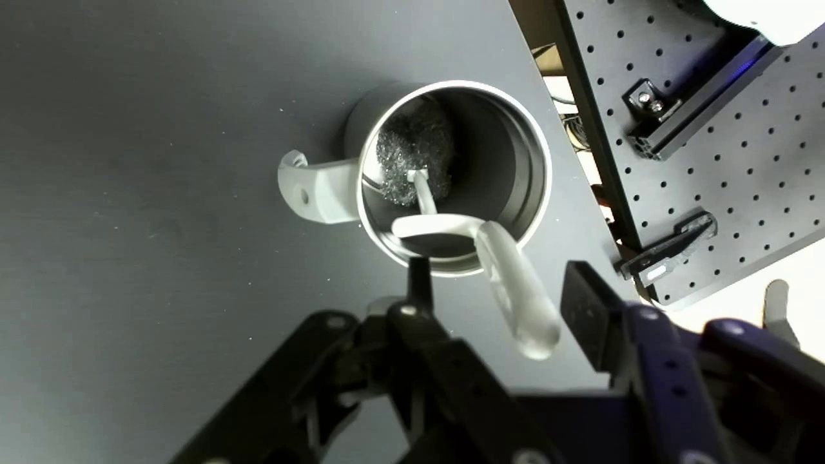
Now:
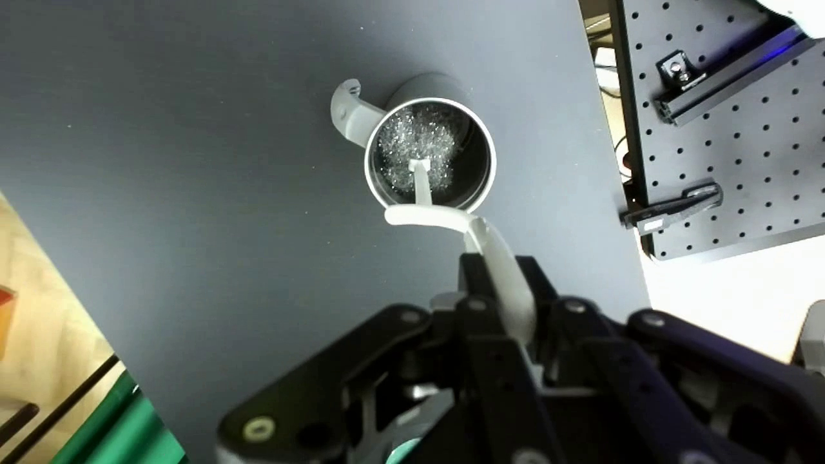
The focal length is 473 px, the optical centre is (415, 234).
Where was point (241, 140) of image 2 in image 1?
[150, 268]
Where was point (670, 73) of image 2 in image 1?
[639, 105]
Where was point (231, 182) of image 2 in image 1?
[146, 321]
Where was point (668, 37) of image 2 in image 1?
[628, 67]
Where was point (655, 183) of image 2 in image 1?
[644, 224]
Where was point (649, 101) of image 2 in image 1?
[622, 138]
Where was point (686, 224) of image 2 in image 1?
[685, 262]
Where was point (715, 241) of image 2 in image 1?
[717, 272]
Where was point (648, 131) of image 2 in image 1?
[627, 170]
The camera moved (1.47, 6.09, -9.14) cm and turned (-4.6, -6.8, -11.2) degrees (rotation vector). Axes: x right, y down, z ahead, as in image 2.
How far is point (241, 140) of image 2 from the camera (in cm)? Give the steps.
In image 1: (150, 268)
Lens distortion: small
Corrected for the turn = (150, 268) rotated by (4.6, 6.8, 11.2) degrees = (221, 185)
Shift in y = 185 − 140 = 45 px
Pixels from centre = 185 − 234 = -49 px
Depth = (focal length × move down − pixels from centre × move ahead) ÷ shift = (473 × 6.09 − (-49) × (-9.14)) ÷ 45 = (2880.57 − 447.86) ÷ 45 = 2432.71 ÷ 45 = 54.1 cm
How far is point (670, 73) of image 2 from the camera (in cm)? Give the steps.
In image 1: (639, 105)
Lens distortion: small
Corrected for the turn = (639, 105) rotated by (4.6, 6.8, 11.2) degrees = (746, 109)
Shift in x = 746 − 670 = 76 px
Pixels from centre = 746 − 415 = 331 px
Depth = (focal length × move right − pixels from centre × move ahead) ÷ shift = (473 × 1.47 − 331 × (-9.14)) ÷ 76 = (695.31 − (-3025.34)) ÷ 76 = 3720.65 ÷ 76 = 49.0 cm
